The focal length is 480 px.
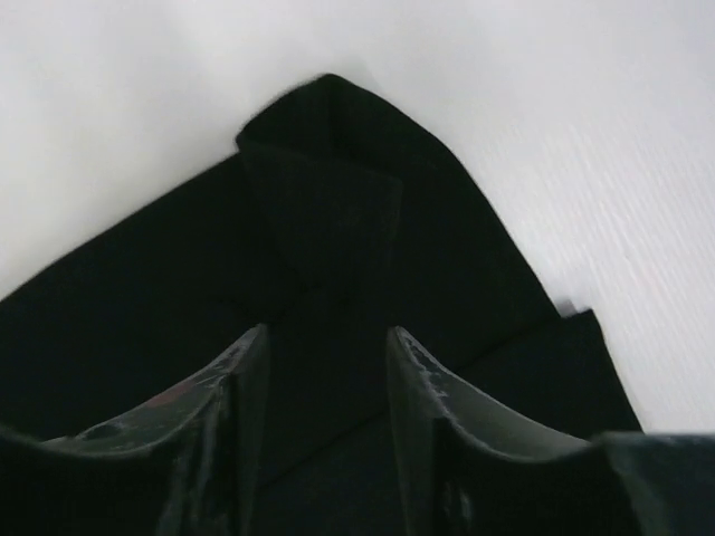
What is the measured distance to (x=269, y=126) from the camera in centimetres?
21.3

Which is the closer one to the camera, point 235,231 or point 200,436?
point 200,436

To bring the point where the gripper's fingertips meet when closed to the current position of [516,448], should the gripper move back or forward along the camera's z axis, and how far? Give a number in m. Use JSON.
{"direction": "back", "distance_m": 0.085}

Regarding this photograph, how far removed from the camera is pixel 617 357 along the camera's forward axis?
23.0cm

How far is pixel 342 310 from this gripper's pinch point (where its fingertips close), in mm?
74

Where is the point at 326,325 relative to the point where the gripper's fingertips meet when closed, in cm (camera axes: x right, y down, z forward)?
(-0.5, 0.5, 7.5)

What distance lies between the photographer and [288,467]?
8.99 inches

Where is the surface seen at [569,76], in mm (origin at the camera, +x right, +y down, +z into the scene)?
(95, -86, 220)

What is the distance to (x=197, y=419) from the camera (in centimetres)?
7.8

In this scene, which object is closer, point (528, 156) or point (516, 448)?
point (516, 448)

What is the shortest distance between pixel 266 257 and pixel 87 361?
0.320 feet

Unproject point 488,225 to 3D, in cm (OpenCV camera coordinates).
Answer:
(6.0, -2.0, 22.3)

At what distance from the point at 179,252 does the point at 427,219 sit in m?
0.114

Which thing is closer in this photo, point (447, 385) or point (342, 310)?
point (447, 385)

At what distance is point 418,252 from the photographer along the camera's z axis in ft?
0.727

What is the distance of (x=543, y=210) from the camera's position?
22.4cm

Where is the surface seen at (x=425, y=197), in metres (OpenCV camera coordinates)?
(0.030, -0.032, 0.220)

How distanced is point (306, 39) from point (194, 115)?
0.198 ft

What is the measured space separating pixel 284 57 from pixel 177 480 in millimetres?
198

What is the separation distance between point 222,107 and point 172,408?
6.52 inches

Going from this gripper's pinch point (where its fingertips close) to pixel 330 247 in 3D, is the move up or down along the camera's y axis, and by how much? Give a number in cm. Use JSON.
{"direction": "up", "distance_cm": 3.1}

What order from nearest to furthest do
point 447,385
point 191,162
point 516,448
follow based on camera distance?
1. point 516,448
2. point 447,385
3. point 191,162

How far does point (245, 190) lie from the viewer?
21.7 cm

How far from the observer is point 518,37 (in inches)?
8.60

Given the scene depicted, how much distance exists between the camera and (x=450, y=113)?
21.9 cm

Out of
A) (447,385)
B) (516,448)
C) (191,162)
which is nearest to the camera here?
(516,448)

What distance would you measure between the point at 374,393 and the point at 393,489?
48 millimetres
